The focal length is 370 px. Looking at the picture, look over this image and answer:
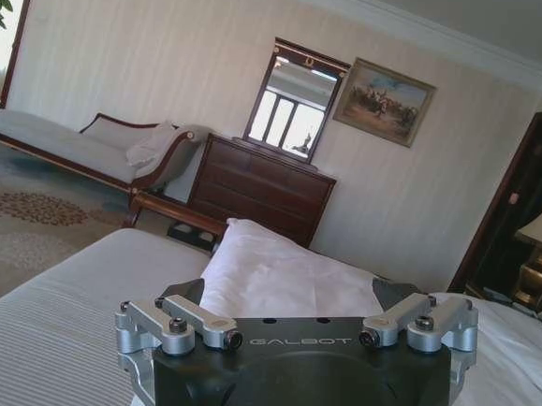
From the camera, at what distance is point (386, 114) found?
350.2 cm

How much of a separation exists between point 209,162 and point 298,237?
101.4 centimetres

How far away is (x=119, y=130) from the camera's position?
137.96 inches

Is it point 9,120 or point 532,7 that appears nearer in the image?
point 532,7

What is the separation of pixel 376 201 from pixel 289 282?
2.64 m

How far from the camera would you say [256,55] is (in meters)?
3.46

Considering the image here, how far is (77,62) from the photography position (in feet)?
11.59

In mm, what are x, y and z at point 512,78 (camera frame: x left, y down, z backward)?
(-2236, -1158, -3396)

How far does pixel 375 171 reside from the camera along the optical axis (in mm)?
3603

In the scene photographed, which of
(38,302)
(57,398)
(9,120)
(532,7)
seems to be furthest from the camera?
(9,120)

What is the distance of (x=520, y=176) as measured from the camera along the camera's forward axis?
3.41m

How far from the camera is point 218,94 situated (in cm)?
353.9

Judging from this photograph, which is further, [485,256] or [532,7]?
[485,256]

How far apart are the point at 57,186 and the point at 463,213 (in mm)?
3741

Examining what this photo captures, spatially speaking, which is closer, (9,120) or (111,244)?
(111,244)

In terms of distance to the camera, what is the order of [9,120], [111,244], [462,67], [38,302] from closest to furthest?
[38,302] → [111,244] → [9,120] → [462,67]

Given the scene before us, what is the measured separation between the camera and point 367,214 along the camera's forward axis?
12.066ft

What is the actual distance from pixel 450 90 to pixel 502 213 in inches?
49.93

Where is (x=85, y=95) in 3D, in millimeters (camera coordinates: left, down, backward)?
(1816, -1051, -3586)

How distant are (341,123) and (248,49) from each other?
112.4 cm

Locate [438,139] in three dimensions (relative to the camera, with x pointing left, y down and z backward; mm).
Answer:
(-1604, -605, -3525)

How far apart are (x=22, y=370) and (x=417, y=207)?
3.51 meters

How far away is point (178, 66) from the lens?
350.8cm
